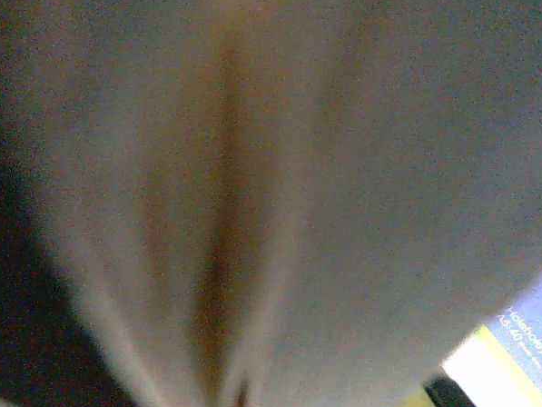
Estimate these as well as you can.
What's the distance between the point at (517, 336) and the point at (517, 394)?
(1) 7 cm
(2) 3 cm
2
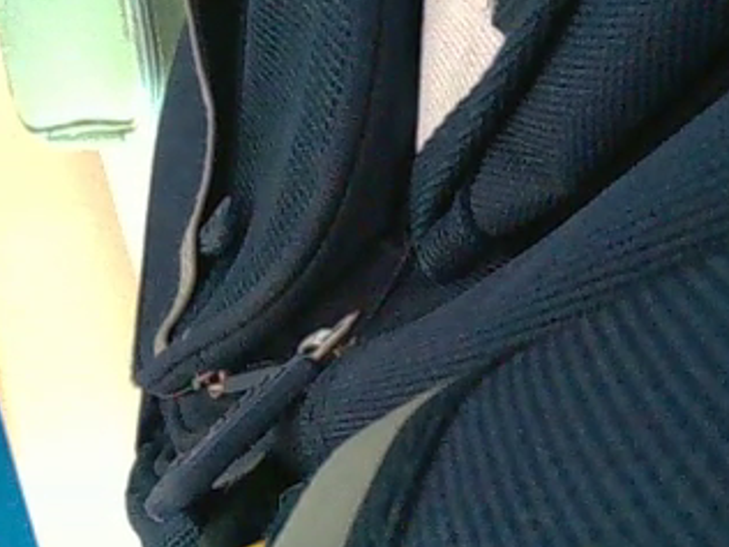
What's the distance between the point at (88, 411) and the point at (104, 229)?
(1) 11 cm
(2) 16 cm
2
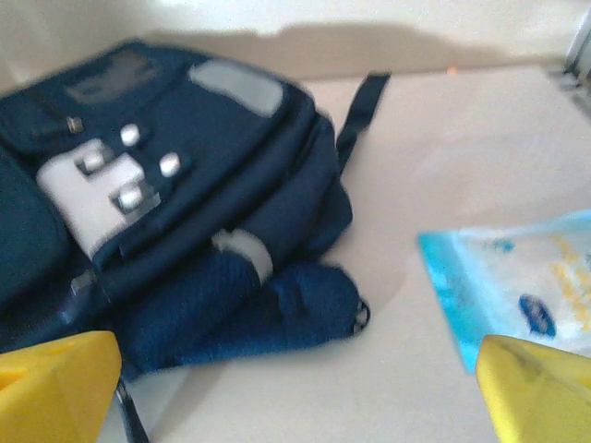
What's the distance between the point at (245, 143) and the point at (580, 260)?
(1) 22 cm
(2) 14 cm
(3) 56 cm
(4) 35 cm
1
